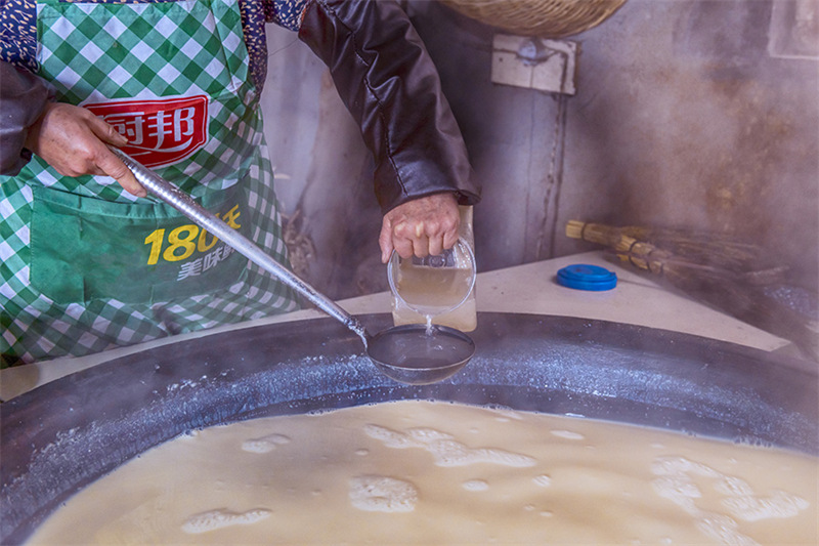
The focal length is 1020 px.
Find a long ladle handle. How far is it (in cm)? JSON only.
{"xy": [234, 239], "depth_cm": 105.3}
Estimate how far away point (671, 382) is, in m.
1.187
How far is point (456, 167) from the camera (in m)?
1.283
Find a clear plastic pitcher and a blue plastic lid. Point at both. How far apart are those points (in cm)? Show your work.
Clear plastic pitcher: pixel (437, 285), depth ≈ 127.3 cm
Blue plastic lid: pixel (587, 278), depth ≈ 152.6 cm
Difference across the image ≈ 23.1 cm
Depth difference = 152.6 - 127.3 = 25.3 cm
Distance = √(difference across the image² + depth difference²) = √(23.1² + 25.3²) = 34.3 cm
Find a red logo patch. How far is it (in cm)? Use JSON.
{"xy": [158, 127], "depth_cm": 128.6}
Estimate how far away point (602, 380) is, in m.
1.214
